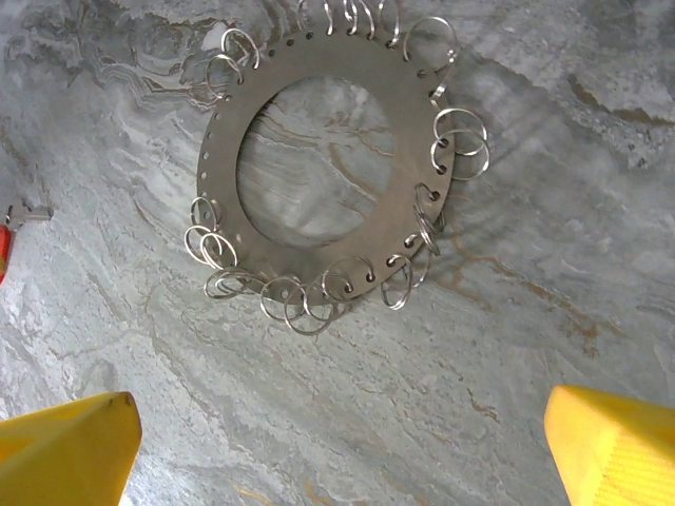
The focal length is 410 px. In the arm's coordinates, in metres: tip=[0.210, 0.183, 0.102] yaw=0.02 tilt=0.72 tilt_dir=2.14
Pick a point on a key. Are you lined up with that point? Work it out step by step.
Key: pixel (21, 214)
Where the gripper would land, going straight down: (430, 366)
Offset right in the picture ≈ -0.294 m
Offset up in the picture ≈ 0.101 m
Picture right, in the arm's axes = (cos(yaw), sin(yaw)) = (cos(0.02), sin(0.02)) = (1.000, 0.020)
Picture up, in the arm's axes = (-sin(yaw), cos(yaw)) = (-0.020, 1.000)
Move = offset right × picture right + offset up × picture up = -0.294 × (1.000, 0.020) + 0.101 × (-0.020, 1.000) = (-0.296, 0.095) m
New position = tip + move = (0.210, 0.183) + (-0.296, 0.095) = (-0.086, 0.278) m
Length of the move = √((-0.296)² + 0.095²) = 0.311 m
Lined up (within 0.02 m)? 0.311 ≥ 0.02, so no
